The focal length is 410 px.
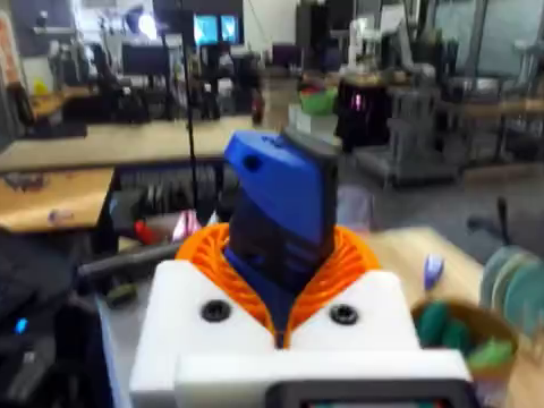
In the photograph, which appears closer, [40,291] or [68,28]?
[40,291]

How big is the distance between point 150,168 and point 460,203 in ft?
6.757

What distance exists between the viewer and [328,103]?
1705mm

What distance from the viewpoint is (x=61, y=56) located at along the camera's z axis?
4426mm

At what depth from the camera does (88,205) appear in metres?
1.331

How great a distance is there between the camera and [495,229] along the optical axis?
5.921ft

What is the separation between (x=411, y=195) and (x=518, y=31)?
2087 millimetres

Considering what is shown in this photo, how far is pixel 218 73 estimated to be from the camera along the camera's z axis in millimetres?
4318

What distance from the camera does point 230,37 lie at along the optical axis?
4.623 meters

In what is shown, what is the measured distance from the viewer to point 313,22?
4.558 meters

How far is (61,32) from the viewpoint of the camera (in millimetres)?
4358

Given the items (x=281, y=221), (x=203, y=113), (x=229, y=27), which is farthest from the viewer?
(x=229, y=27)

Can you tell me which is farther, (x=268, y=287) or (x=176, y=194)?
(x=176, y=194)

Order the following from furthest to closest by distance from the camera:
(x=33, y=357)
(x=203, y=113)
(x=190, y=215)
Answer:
(x=203, y=113) → (x=190, y=215) → (x=33, y=357)

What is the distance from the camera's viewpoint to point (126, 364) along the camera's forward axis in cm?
26.3

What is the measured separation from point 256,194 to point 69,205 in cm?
133.1

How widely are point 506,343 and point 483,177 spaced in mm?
2989

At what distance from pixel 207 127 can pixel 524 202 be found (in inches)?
86.42

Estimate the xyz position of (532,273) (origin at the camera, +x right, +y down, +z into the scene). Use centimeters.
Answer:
(39.1, 10.5, 62.7)

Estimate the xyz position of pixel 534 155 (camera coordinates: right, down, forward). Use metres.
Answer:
(2.102, -0.387, 3.326)

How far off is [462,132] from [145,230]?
9.654ft

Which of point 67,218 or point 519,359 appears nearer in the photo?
point 519,359

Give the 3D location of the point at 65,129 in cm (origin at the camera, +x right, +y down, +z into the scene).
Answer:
(-120.6, -43.4, 240.8)
